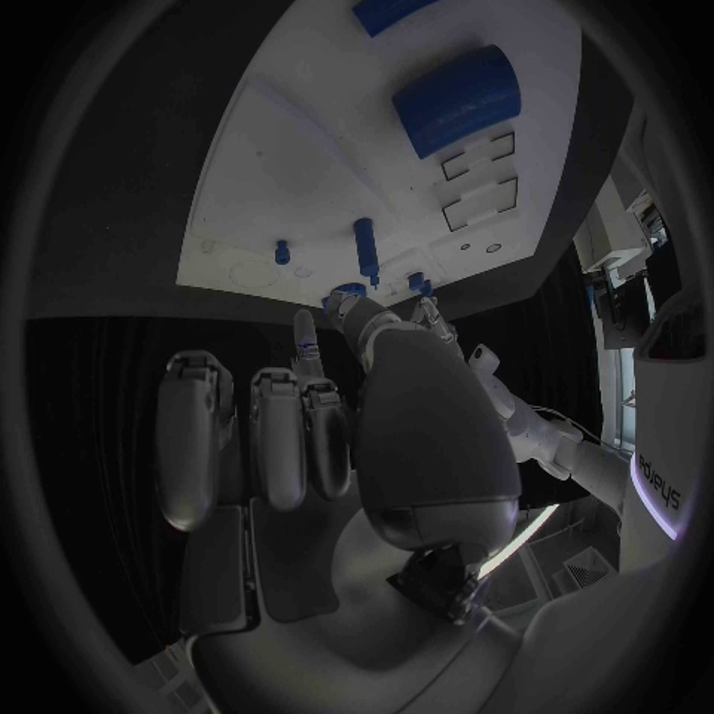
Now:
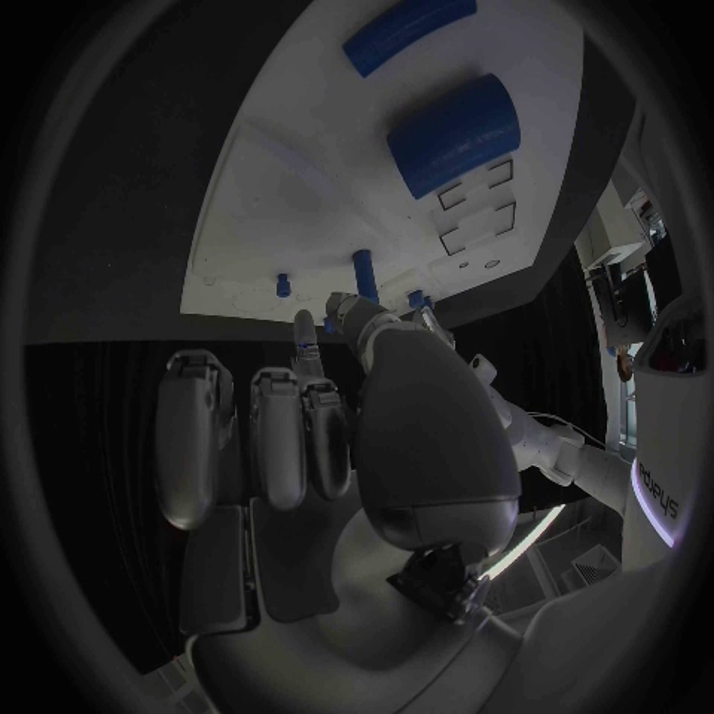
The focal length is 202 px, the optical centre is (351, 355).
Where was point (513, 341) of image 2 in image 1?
[512, 338]
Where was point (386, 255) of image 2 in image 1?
[387, 227]
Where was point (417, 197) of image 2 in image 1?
[421, 156]
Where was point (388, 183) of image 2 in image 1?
[392, 150]
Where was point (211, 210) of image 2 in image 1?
[214, 165]
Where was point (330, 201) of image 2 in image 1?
[334, 162]
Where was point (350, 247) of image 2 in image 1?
[351, 215]
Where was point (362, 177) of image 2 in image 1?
[366, 142]
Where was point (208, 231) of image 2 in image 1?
[209, 188]
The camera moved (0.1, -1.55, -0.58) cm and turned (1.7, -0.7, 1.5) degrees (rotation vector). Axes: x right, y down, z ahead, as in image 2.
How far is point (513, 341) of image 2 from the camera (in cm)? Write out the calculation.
In image 1: (512, 338)
Lens distortion: too large to triangulate
Depth ~ 129.2 cm
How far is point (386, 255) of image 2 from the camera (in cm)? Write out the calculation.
In image 1: (387, 227)
Lens distortion: too large to triangulate
Depth ~ 17.5 cm
